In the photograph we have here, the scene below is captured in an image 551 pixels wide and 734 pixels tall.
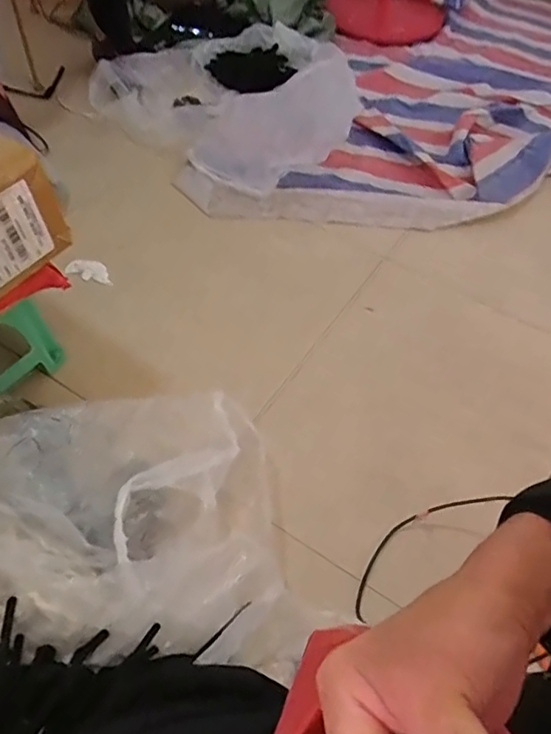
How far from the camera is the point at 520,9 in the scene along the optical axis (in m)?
1.882

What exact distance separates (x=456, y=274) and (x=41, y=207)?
0.787 metres

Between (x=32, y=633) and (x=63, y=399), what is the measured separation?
15.12 inches

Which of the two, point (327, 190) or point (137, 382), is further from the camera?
point (327, 190)

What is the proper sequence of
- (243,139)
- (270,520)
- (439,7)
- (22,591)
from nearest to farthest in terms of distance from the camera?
(22,591) → (270,520) → (243,139) → (439,7)

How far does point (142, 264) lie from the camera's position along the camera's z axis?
1.149m

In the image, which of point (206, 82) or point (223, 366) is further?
point (206, 82)

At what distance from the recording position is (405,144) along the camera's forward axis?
136.0cm

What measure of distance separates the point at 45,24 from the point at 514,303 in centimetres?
159.0

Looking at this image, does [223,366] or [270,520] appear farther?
[223,366]

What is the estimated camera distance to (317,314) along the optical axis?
1131 millimetres

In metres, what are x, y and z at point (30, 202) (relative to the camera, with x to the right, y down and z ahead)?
(-0.289, -0.194, 0.652)

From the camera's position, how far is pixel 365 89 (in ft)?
5.042

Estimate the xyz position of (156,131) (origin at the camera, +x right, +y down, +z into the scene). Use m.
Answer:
(-0.294, -0.580, 1.361)

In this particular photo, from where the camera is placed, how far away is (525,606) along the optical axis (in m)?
0.221

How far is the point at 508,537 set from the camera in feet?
0.791

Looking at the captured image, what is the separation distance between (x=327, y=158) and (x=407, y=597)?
3.113 ft

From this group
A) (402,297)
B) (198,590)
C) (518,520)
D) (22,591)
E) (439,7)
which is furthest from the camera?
(439,7)

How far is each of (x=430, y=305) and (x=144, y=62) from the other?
3.155ft

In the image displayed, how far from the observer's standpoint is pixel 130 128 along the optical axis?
53.75 inches

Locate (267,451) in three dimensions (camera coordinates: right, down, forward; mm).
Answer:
(-13, 128, 835)

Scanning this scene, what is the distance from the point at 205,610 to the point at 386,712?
50.5 cm

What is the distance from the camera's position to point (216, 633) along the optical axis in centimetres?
64.2
